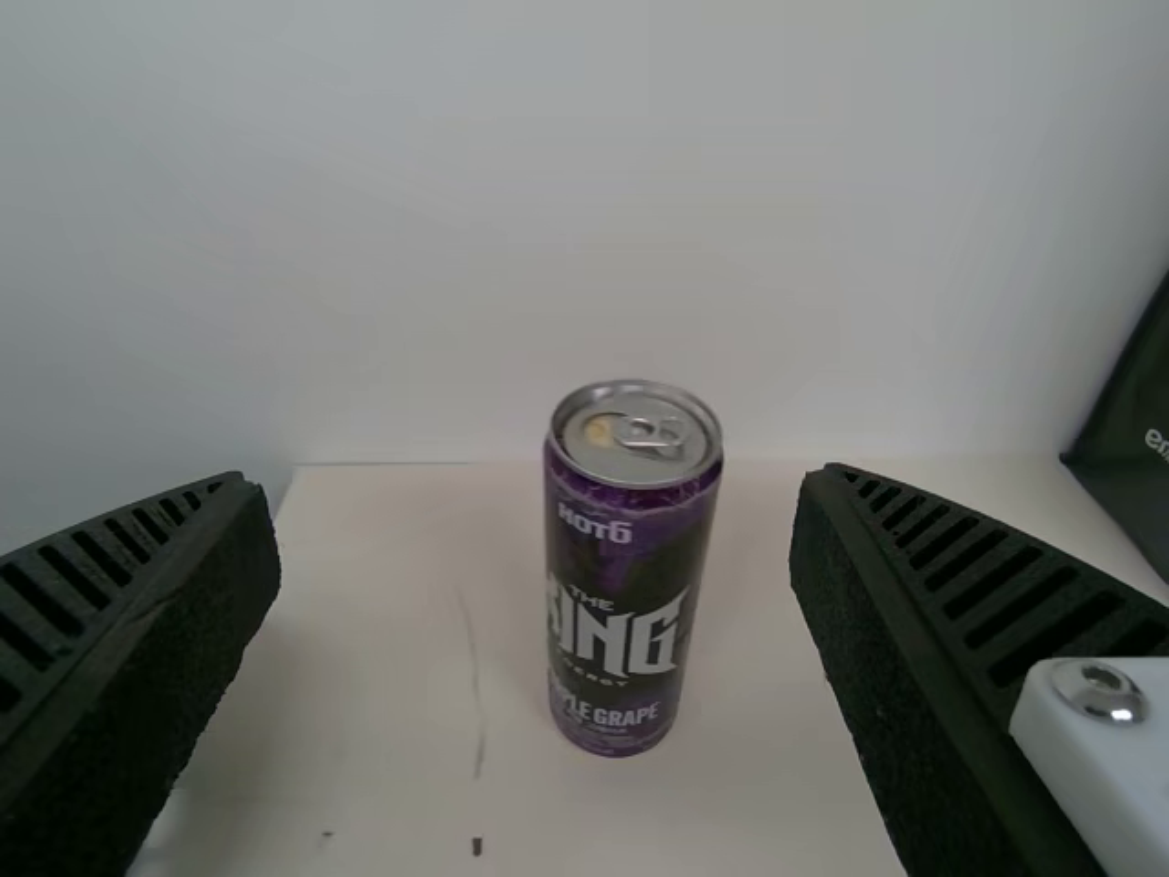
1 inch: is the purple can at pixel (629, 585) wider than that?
yes
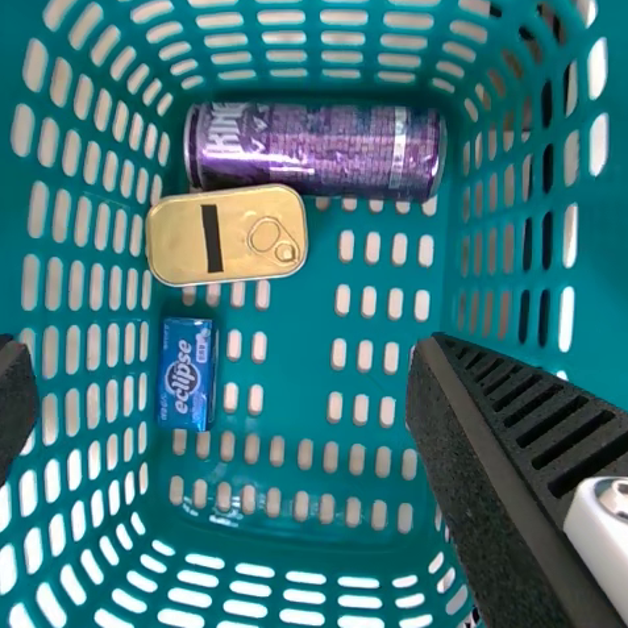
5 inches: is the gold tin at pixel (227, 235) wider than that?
no
